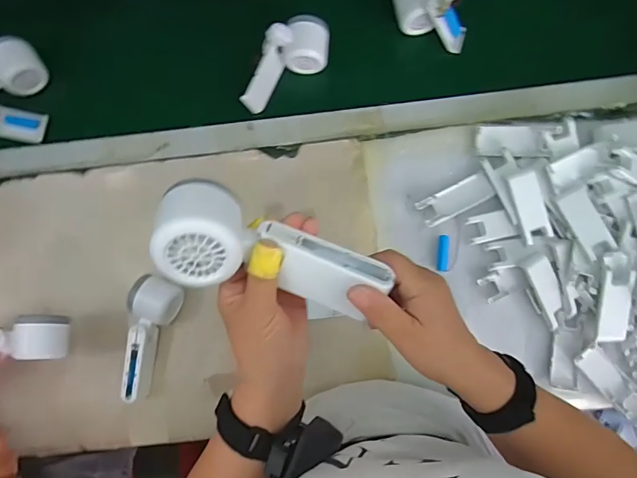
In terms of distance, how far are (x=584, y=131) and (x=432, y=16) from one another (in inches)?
9.91

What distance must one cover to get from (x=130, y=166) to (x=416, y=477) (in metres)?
0.556

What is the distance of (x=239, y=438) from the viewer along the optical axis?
0.317 meters

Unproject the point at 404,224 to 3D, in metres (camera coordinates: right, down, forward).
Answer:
(0.122, -0.019, 0.600)

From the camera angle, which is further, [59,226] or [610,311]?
[59,226]

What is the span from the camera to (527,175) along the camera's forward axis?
1.829 feet

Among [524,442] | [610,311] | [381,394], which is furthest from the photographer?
[610,311]

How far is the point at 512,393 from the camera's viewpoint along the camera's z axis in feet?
1.010

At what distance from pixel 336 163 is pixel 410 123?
116mm

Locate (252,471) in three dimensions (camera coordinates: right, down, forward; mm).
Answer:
(-50, 179, 313)

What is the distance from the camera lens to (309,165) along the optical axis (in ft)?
2.050

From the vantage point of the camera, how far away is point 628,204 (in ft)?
1.775

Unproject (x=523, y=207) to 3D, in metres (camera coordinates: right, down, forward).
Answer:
(0.271, -0.040, 0.561)

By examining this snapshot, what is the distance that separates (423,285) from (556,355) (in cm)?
36.2

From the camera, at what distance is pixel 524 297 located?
55.9cm

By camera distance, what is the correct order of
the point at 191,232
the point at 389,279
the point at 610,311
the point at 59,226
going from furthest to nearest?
the point at 59,226
the point at 610,311
the point at 389,279
the point at 191,232

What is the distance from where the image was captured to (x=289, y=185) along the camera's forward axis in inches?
24.59

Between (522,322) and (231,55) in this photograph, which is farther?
(231,55)

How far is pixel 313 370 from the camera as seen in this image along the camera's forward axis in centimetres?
58.2

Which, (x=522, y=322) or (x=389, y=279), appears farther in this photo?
(x=522, y=322)

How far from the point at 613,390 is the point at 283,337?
480 mm

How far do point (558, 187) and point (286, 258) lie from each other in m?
0.421

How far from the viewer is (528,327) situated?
1.823ft
